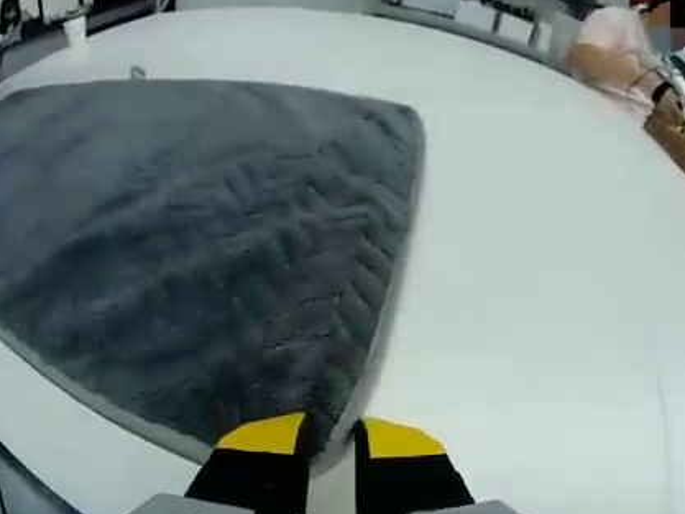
> How far is pixel x=554, y=437 from where the picture was taken in centimetres?
12.5
> how far away is pixel x=574, y=411 from the camera in this shot
In centimetres, please.
13.6
> Estimate the distance from the camera to pixel x=539, y=509. In centimetres, please.
9.8
> So is pixel x=526, y=473 further from the camera than 20 centimeters, would you say? Write 1 for yes and 0 for no.
0
> Estimate the camera's range to pixel x=495, y=458. In centimetres, please.
11.6
